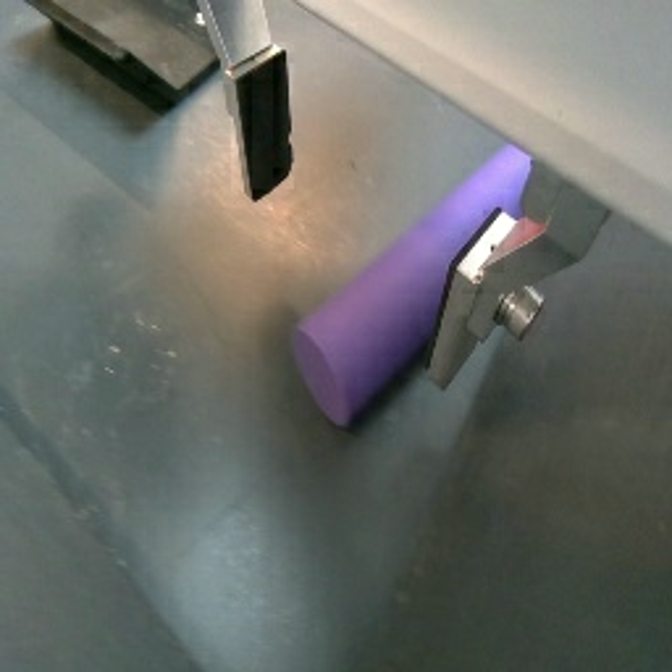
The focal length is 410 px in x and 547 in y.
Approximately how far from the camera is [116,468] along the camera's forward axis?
15.2 centimetres

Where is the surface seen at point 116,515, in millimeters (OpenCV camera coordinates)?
(-75, 48, 145)

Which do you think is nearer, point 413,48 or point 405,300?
point 413,48

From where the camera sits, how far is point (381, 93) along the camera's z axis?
252mm

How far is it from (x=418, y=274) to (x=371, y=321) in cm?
2.5

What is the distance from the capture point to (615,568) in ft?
0.299

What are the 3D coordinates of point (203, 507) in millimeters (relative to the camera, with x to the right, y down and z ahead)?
(-45, 46, 146)

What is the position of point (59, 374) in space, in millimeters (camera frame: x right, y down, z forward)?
(-111, 12, 167)

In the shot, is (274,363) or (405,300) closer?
(405,300)

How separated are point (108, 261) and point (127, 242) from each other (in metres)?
0.011

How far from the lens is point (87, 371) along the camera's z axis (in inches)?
6.62

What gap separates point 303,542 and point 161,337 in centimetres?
8.9

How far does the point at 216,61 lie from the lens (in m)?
0.254

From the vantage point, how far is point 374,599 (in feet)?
0.444

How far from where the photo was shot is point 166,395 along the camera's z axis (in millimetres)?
164

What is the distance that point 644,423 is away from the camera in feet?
0.350

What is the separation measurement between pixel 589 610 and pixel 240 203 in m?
0.185

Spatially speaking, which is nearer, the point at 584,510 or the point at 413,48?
the point at 413,48

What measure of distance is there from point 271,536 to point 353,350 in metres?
0.057

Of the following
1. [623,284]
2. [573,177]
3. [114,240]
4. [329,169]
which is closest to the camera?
[573,177]

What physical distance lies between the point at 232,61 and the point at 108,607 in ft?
0.448

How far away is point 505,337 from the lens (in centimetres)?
17.1

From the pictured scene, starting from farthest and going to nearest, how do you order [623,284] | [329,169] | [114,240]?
[329,169] → [114,240] → [623,284]
